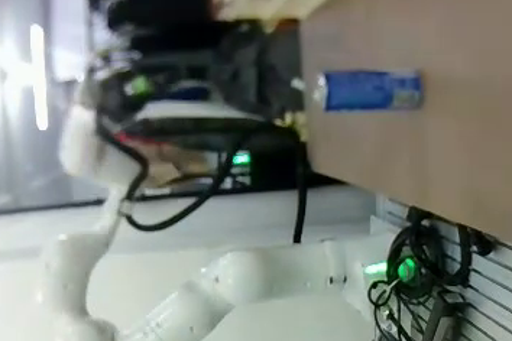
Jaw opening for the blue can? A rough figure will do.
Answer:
About 5 centimeters.
